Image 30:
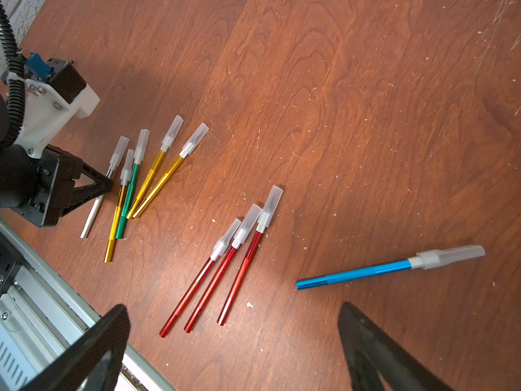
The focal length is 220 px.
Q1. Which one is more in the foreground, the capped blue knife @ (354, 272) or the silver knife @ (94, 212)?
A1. The capped blue knife

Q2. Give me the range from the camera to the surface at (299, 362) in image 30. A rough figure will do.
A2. Approximately 201 millimeters

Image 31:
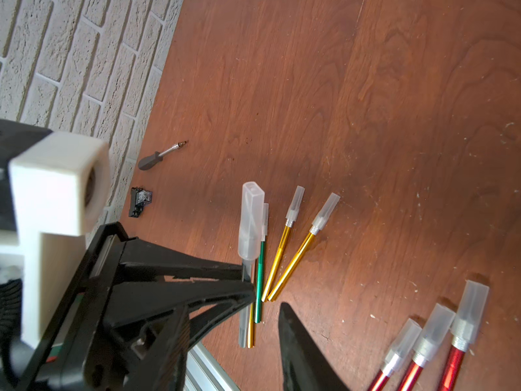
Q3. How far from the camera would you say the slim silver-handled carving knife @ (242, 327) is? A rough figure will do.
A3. Approximately 286 millimeters

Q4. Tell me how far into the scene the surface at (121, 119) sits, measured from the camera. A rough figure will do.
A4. Approximately 572 millimeters

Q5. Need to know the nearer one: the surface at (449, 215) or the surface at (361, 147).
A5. The surface at (449, 215)

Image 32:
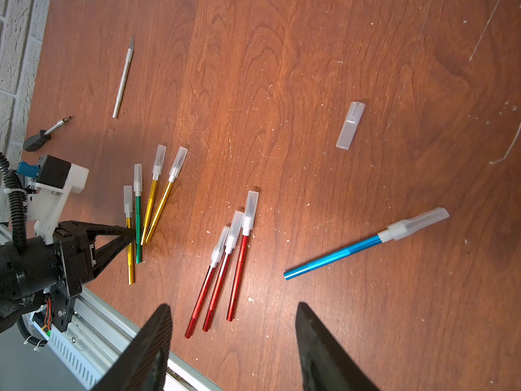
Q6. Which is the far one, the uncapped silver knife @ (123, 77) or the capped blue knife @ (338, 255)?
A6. The uncapped silver knife

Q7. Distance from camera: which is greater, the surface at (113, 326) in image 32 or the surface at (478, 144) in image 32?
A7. The surface at (113, 326) in image 32

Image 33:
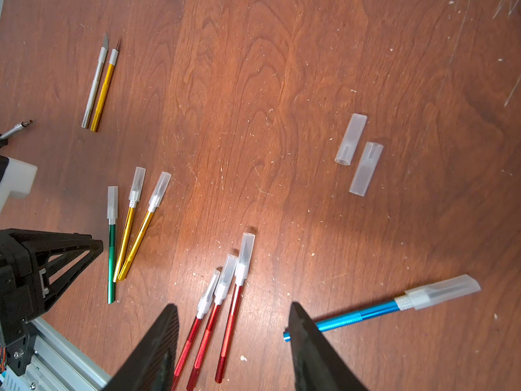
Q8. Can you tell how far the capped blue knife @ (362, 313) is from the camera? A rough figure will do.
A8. Approximately 185 millimeters

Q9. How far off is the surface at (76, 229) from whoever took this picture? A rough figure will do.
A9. Approximately 290 millimeters

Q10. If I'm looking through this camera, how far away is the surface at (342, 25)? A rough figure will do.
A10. Approximately 208 millimeters

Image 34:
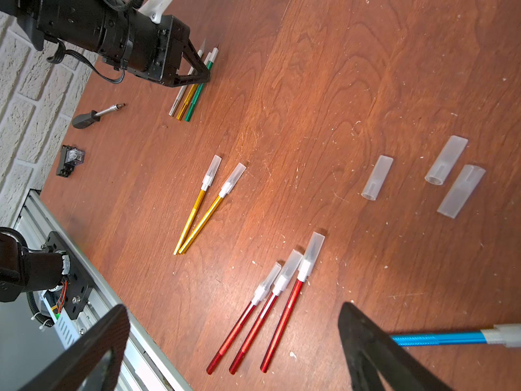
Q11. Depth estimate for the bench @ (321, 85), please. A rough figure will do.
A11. Approximately 265 millimeters

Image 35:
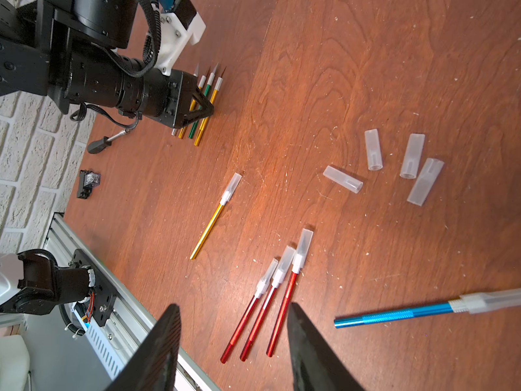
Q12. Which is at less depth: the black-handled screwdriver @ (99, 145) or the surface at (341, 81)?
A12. The surface at (341, 81)

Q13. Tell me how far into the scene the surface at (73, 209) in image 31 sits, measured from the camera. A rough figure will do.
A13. Approximately 72 millimeters

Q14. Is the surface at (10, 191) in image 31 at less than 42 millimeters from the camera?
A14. No

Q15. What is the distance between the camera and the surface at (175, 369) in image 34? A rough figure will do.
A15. Approximately 266 millimeters

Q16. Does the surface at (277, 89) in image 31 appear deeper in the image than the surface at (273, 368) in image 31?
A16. Yes

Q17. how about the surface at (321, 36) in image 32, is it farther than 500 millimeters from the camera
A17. No

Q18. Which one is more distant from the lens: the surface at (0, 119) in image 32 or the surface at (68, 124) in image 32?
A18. The surface at (0, 119) in image 32

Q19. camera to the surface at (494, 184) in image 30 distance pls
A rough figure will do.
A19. Approximately 206 millimeters

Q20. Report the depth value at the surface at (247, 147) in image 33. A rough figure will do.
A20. Approximately 226 millimeters

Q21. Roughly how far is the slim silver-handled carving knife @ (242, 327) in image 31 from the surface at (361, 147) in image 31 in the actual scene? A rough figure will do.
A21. Approximately 248 millimeters

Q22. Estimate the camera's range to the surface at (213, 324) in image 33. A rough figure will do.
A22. Approximately 220 millimeters

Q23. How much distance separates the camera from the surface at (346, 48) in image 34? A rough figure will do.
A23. Approximately 262 millimeters

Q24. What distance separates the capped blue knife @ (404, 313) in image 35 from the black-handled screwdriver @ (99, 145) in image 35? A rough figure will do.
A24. Approximately 639 millimeters

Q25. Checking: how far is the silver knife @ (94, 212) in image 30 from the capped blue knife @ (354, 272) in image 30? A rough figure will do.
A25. Approximately 314 millimeters

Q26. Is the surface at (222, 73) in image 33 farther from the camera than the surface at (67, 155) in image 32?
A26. No

